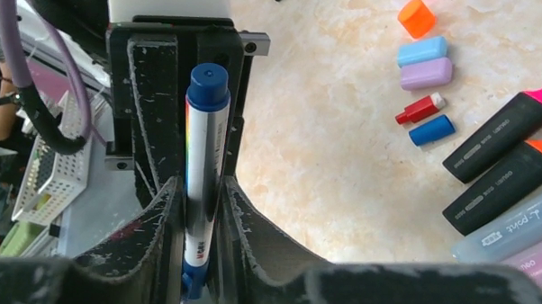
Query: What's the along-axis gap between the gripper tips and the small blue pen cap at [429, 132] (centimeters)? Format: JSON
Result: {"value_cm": 12.2}
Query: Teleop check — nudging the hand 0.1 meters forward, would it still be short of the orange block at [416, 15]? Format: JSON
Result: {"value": true}
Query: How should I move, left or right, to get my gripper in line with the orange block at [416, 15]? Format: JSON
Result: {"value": "right"}
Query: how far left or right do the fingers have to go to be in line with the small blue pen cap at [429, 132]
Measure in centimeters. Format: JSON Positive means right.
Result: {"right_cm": 18.1}
